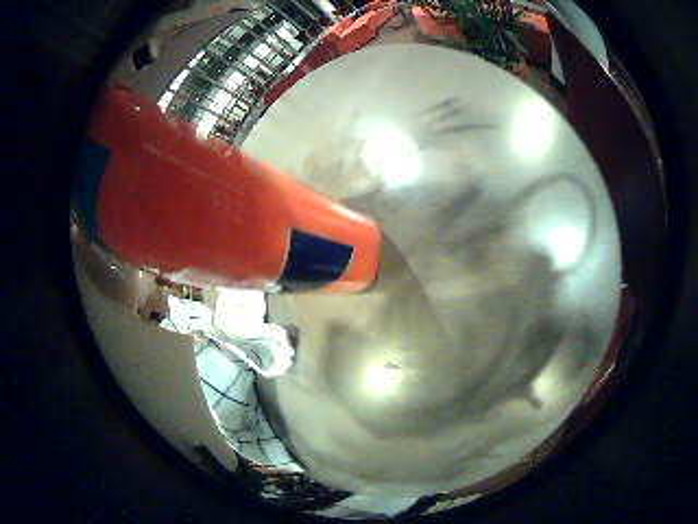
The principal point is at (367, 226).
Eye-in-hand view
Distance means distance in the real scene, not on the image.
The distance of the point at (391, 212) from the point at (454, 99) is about 9.1 centimetres.
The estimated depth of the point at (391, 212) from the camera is 9.4 centimetres.
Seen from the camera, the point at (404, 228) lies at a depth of 8.7 centimetres.
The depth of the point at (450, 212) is 7.6 centimetres.
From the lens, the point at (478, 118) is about 7.7 centimetres away.
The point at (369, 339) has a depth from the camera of 8.0 centimetres.
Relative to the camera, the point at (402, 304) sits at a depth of 7.7 centimetres.
